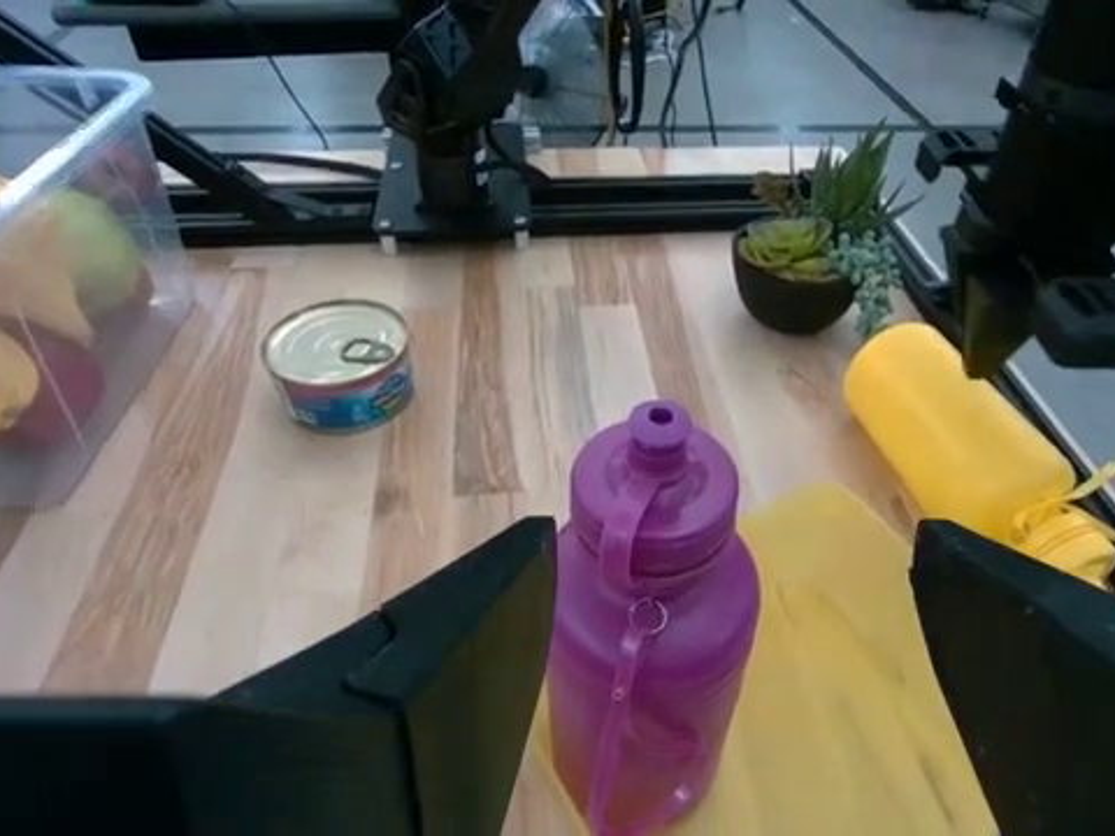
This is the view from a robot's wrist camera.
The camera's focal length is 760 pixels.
[request] In a horizontally flipped copy of this photo, which side would the tin can located at x=335, y=358 be on compared with the small green plant located at x=786, y=242, left or right?
(A) right
(B) left
[reply] A
[request] Which way does the purple bottle located at x=656, y=584 slide in the picture if it's pulled toward the tin can located at x=335, y=358, left or right?
(A) left
(B) right
[reply] A
[request] If a sonar at the camera pinged, whose echo would come back last, the small green plant located at x=786, y=242 or the purple bottle located at x=656, y=584?
(A) the purple bottle
(B) the small green plant
[reply] B
[request] Would the small green plant located at x=786, y=242 need a longer hook than the purple bottle located at x=656, y=584 to pull it in to the camera?
(A) no
(B) yes
[reply] B
[request] Would the horizontal pixel coordinate of the centre be larger than that of the yellow bottle located at x=981, y=467?
(A) no
(B) yes
[reply] A
[request] If a marble started at the small green plant located at x=786, y=242 and rolled straight toward the right edge of the photo, would it cross the photo's centre line?
(A) no
(B) yes
[reply] A
